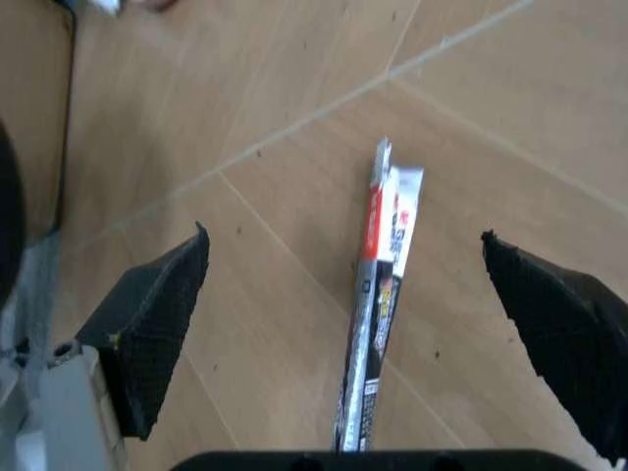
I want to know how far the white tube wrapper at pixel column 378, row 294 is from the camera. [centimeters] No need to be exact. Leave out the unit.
22
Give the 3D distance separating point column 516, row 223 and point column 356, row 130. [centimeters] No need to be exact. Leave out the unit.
13
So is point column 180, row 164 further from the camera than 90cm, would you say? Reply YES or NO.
NO
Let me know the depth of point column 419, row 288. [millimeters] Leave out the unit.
235
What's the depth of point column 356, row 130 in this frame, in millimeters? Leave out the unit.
273
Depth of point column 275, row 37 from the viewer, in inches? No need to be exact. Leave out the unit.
13
